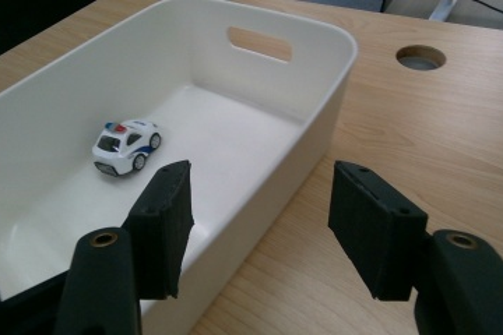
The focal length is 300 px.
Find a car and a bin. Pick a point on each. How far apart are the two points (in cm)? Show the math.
Car: pixel (125, 147), depth ≈ 25.9 cm
Bin: pixel (303, 77), depth ≈ 26.1 cm
Gap in the image plane ≈ 16.5 cm
Depth gap = 26.1 - 25.9 = 0.2 cm
Total distance = √(gap in the image plane² + depth gap²) = √(16.5² + 0.2²) = 16.5 cm
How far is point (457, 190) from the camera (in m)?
0.228
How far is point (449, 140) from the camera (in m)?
0.258
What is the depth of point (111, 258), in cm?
6.1
